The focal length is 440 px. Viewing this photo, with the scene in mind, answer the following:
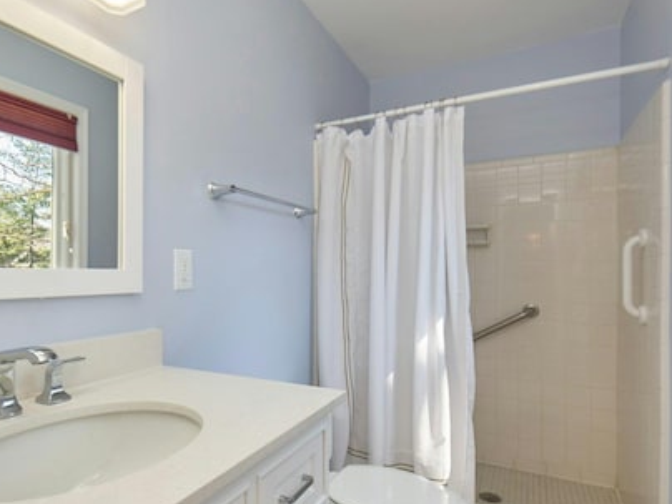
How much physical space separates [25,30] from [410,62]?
2.28 m

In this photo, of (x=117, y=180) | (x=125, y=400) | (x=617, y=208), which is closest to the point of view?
(x=125, y=400)

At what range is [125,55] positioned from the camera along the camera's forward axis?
1.12m

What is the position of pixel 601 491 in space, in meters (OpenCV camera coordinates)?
(1.30, 1.22, 2.40)

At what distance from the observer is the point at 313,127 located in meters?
2.19

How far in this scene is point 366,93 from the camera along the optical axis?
9.75 ft

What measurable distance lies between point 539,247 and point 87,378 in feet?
7.89

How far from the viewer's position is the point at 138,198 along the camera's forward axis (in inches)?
44.1

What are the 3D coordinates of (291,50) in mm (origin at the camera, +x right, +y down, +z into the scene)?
(-214, -883, 2024)

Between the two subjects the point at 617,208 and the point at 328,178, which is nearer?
the point at 328,178

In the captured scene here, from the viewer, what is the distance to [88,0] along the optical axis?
103cm

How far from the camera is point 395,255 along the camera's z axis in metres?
1.93

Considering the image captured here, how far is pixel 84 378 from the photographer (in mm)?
928

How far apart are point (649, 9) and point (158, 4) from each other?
1895 millimetres

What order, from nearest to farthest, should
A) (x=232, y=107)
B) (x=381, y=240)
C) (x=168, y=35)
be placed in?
(x=168, y=35) < (x=232, y=107) < (x=381, y=240)

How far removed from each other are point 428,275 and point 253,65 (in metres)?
1.06

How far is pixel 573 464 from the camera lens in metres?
2.51

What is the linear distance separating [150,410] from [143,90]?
838 mm

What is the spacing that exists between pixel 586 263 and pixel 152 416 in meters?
2.39

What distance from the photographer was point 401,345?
197cm

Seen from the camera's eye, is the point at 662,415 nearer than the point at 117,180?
No

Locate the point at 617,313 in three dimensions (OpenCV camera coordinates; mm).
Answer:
(1369, 321, 2457)

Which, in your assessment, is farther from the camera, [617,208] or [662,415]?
[617,208]
